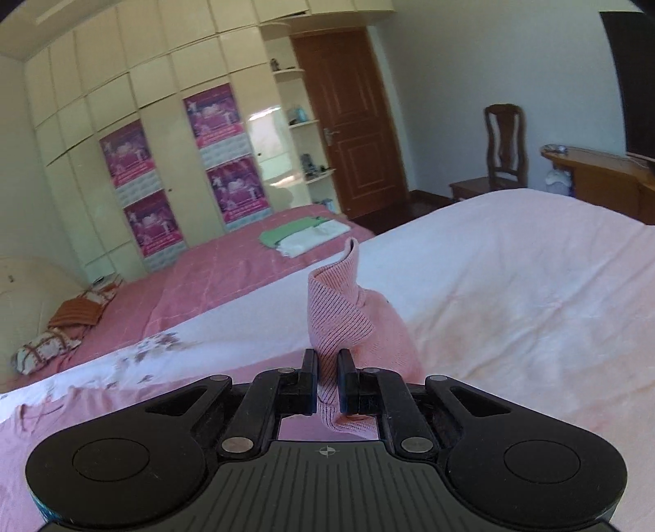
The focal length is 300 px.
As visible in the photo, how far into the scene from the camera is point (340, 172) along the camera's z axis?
2.83 meters

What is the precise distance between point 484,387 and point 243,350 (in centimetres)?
23.8

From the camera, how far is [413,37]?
191.7 cm

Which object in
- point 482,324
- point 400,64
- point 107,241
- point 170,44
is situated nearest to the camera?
point 482,324

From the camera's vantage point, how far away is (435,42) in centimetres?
175.1

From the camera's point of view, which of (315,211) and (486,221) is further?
(315,211)

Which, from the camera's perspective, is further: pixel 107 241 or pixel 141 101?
pixel 107 241

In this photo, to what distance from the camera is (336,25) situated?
2.15 m

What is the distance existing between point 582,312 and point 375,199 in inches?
117.62

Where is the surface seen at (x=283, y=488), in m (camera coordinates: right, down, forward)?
(-0.008, 0.037, 0.046)

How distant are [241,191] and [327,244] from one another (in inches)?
54.35

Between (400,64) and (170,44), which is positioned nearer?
(170,44)

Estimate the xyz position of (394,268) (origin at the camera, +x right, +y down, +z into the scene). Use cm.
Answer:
(8.1, -2.0, 36.8)

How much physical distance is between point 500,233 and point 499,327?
0.593 ft

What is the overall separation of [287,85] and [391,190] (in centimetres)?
150.5

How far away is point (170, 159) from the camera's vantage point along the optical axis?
1954 millimetres

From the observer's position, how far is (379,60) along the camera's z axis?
8.110 ft

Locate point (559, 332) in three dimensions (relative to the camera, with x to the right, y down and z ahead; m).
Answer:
(0.199, 0.041, 0.205)

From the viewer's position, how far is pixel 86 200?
179.8 cm

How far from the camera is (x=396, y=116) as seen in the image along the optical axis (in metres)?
2.75

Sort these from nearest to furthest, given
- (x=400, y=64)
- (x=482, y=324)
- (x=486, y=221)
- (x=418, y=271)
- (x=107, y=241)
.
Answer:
(x=482, y=324) → (x=418, y=271) → (x=486, y=221) → (x=107, y=241) → (x=400, y=64)

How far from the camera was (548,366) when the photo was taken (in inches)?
7.24

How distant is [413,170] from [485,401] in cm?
329.7
